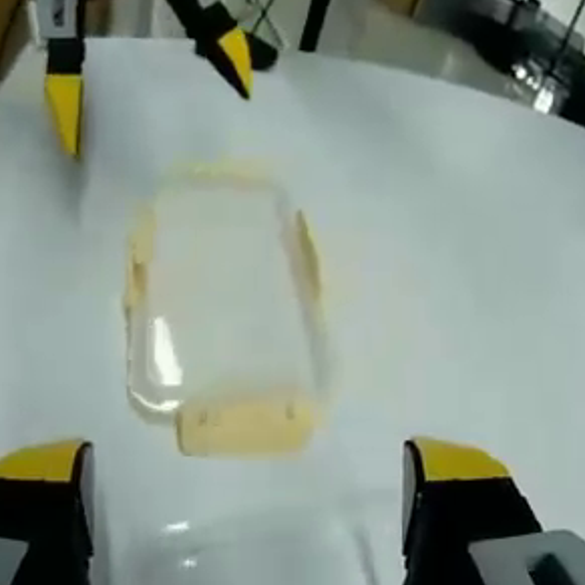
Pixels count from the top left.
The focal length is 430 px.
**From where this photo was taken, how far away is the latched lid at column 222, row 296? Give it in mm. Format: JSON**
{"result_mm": 246}

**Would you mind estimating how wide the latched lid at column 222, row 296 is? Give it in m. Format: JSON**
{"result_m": 0.116}

